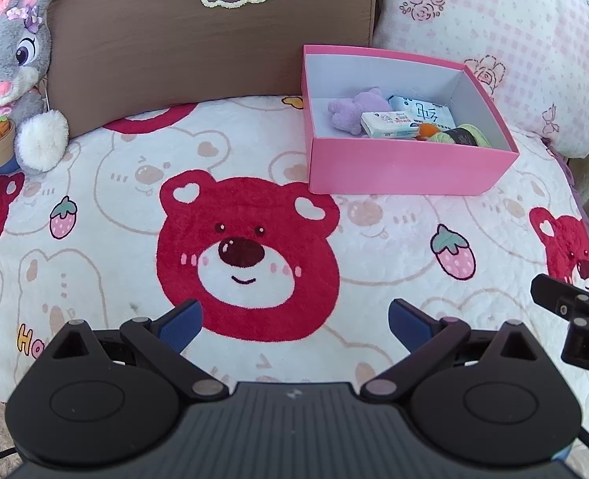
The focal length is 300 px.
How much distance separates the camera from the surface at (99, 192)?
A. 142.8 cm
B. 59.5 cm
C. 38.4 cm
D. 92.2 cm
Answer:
C
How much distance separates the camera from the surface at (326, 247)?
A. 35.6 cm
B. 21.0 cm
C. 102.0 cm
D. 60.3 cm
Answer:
A
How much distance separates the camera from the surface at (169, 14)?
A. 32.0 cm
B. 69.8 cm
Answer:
A
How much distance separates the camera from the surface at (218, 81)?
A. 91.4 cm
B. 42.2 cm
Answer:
B
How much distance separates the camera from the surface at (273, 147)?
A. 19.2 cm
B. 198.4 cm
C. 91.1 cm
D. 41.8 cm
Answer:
D
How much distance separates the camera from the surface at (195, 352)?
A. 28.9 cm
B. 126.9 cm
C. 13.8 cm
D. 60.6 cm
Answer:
A
